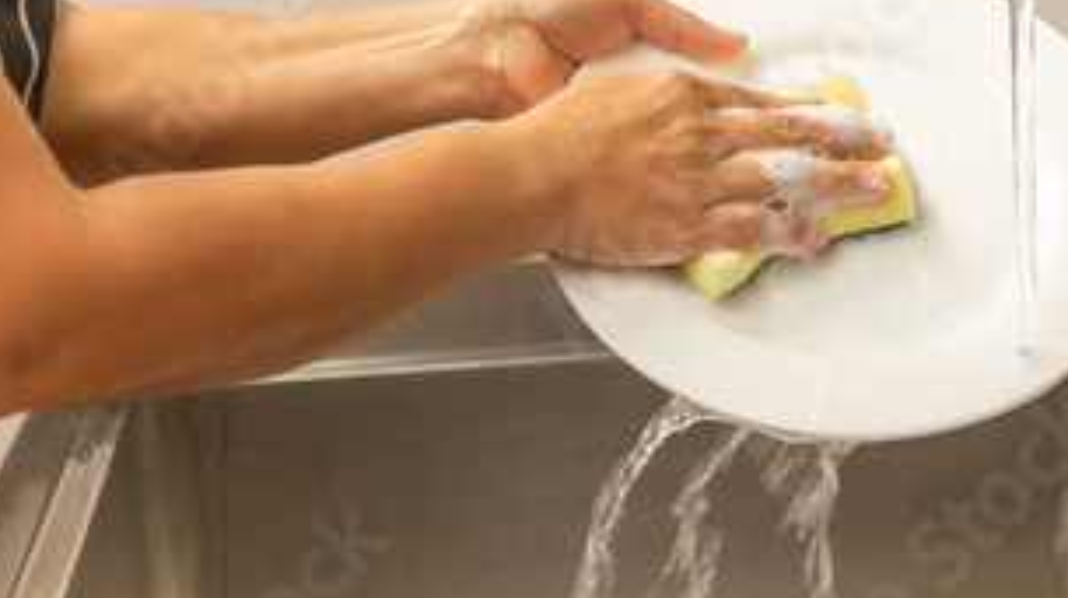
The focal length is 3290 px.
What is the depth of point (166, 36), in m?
1.402
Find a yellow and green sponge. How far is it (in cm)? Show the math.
Location: (835, 218)
Edges: (705, 295), (894, 155)
Apparent size = sqrt((894 - 705)^2 + (295 - 155)^2) = 235 px
True size: about 9.2 cm
Depth = focal length * true size / apparent size = 3290 * 9.2 / 235 = 128.8 cm
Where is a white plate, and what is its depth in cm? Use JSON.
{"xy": [919, 278], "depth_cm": 131.8}
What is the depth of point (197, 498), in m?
1.472
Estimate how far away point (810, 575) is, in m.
1.478
